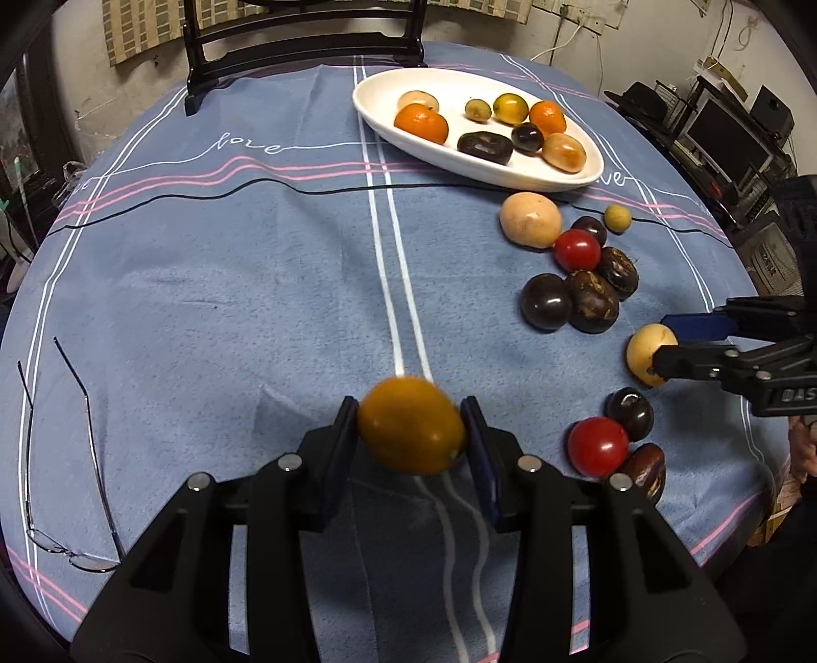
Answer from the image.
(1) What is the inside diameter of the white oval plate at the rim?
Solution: ~244 mm
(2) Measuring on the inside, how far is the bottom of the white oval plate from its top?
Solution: ~28 mm
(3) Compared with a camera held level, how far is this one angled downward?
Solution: ~61 deg
